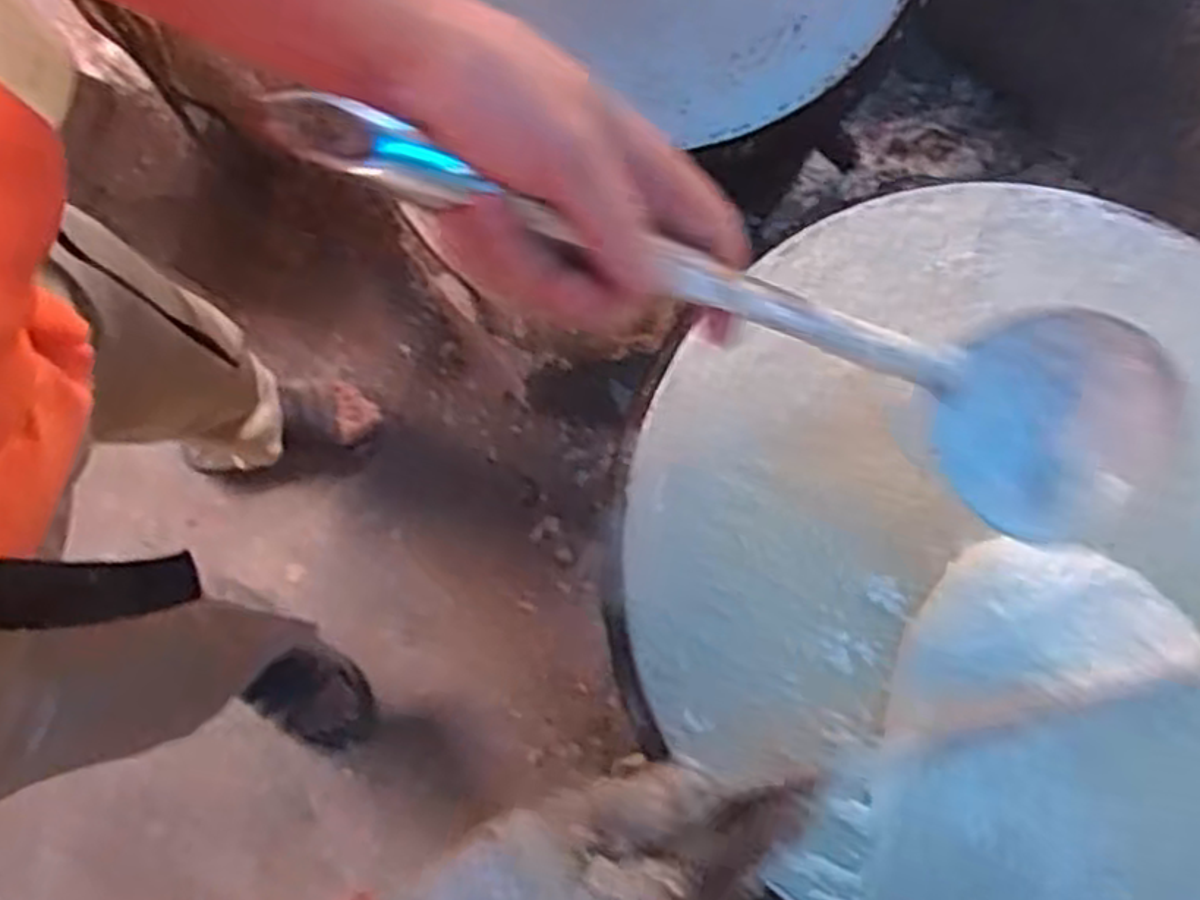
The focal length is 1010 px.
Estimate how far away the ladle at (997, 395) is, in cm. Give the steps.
Edges: (280, 143), (1183, 402)
True size ≈ 33.3 cm
Size in pixels = √((1183 - 280)² + (402 - 143)²) = 939 px
Distance = focal length × true size / size in pixels = 1010 × 33.3 / 939 = 35.8 cm
